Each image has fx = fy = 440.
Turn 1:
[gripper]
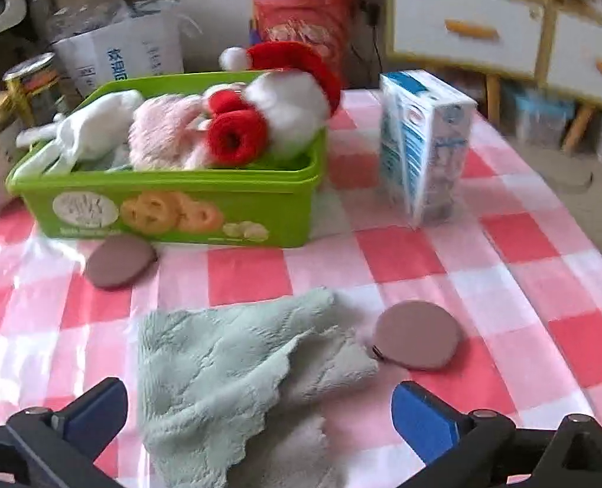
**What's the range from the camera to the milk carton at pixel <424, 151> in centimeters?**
Approximately 29.6 centimetres.

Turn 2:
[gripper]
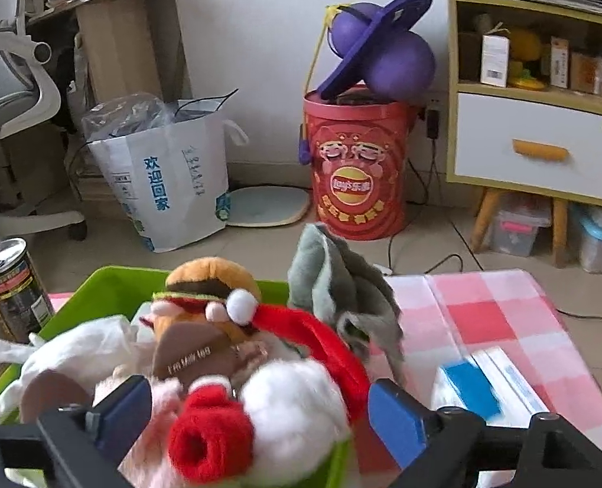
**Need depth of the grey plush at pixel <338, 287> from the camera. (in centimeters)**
Around 26.7 centimetres.

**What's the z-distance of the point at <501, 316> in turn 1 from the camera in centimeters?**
Looks like 26.8 centimetres.

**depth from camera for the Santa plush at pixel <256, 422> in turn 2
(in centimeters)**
19.3 centimetres, roughly.

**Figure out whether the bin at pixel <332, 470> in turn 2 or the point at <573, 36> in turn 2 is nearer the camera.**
The bin at pixel <332, 470> in turn 2 is nearer.

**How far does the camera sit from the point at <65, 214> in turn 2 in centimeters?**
The camera is 120.8 centimetres from the point at <65, 214> in turn 2.

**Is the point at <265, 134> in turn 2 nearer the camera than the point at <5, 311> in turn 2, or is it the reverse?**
I'd say the point at <5, 311> in turn 2.

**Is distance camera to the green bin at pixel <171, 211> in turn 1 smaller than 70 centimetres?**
Yes.

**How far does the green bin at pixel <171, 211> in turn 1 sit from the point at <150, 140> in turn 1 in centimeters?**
They're about 5.3 centimetres apart.

